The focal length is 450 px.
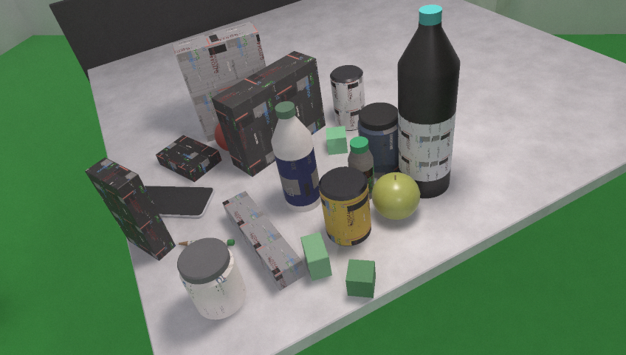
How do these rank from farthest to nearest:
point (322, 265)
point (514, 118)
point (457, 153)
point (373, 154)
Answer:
point (514, 118)
point (457, 153)
point (373, 154)
point (322, 265)

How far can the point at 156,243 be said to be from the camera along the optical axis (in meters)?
0.725

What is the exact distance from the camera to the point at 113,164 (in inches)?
26.74

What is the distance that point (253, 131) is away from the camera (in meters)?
0.823

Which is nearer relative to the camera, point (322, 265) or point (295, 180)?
point (322, 265)

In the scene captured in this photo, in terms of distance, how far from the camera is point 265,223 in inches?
28.35

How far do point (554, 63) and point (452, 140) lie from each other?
0.506 metres

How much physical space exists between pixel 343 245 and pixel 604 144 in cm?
51.5

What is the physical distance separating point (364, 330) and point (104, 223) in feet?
4.360

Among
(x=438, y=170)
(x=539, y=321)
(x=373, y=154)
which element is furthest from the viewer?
(x=539, y=321)

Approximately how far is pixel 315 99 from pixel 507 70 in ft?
1.540

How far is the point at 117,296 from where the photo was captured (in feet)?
5.813

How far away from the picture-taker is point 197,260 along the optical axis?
59.9 centimetres

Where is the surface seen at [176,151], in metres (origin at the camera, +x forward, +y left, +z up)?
(0.922, 0.282, 0.054)

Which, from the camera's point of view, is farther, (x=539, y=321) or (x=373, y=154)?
(x=539, y=321)

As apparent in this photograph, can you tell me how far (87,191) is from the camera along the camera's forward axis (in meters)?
2.301

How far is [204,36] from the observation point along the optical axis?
888 millimetres

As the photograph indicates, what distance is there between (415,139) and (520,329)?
3.511 feet

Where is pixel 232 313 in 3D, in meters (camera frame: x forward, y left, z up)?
(0.639, 0.116, -0.196)

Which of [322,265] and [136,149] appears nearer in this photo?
[322,265]

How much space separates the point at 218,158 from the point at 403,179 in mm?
398

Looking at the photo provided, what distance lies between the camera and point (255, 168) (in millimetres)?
867

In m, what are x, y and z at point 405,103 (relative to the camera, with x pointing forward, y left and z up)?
(0.662, -0.138, 0.109)
